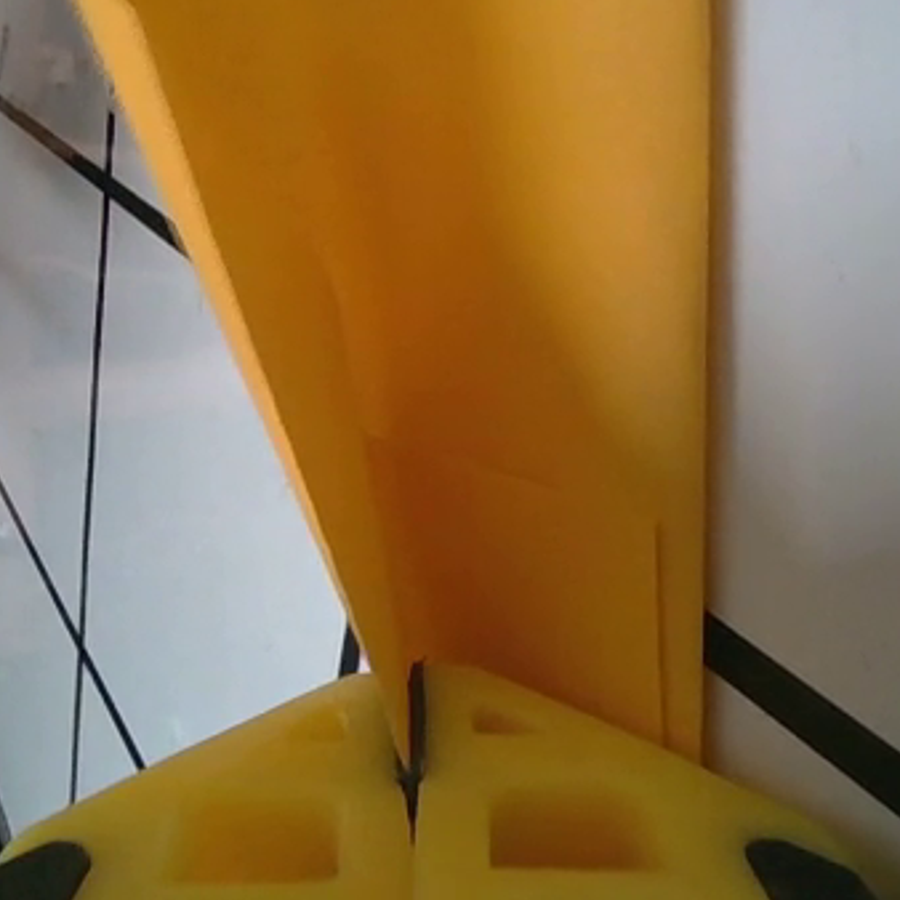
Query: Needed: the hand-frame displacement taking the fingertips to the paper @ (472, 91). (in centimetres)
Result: That's 0.5cm to the right, 5.2cm up and 1.9cm forward.
